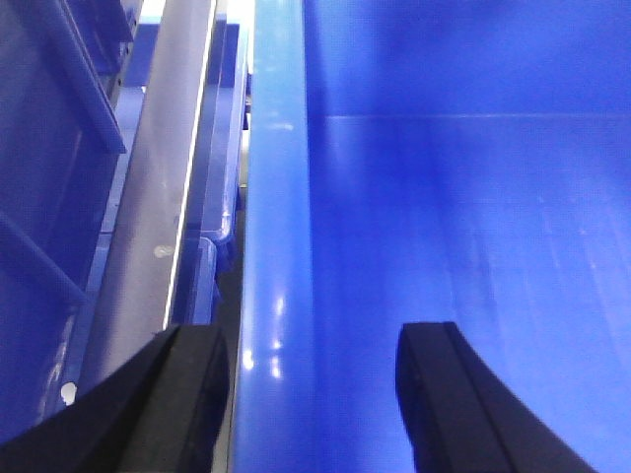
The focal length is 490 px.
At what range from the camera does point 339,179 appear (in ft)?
1.040

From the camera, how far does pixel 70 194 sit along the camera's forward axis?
26.1 cm

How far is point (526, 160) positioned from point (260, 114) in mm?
225

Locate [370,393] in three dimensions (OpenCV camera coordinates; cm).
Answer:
(3.4, 9.5, 25.9)

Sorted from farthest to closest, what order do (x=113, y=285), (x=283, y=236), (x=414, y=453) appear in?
(x=113, y=285) > (x=283, y=236) > (x=414, y=453)

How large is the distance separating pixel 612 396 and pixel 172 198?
263mm

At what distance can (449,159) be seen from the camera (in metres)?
0.325

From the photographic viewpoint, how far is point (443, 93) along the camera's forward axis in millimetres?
317

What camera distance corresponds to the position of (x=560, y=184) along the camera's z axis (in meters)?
0.318

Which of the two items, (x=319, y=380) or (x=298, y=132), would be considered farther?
(x=319, y=380)

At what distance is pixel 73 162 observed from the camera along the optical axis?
10.55 inches

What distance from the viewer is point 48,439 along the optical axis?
7.0cm

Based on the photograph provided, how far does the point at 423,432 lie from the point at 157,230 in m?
0.216

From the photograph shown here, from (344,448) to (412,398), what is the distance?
0.569 ft

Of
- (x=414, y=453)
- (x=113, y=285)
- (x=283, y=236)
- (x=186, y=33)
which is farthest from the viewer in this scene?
(x=186, y=33)

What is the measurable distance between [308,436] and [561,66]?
27.9cm

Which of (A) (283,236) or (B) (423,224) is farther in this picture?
(B) (423,224)

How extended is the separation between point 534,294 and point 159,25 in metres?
0.314

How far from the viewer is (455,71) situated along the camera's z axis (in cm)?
30.0

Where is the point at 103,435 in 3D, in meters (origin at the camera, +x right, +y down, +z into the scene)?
(-0.029, 0.031, 0.070)

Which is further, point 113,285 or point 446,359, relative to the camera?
point 113,285

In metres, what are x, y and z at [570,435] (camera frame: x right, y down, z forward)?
(0.135, 0.112, 0.250)

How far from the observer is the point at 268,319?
134 mm
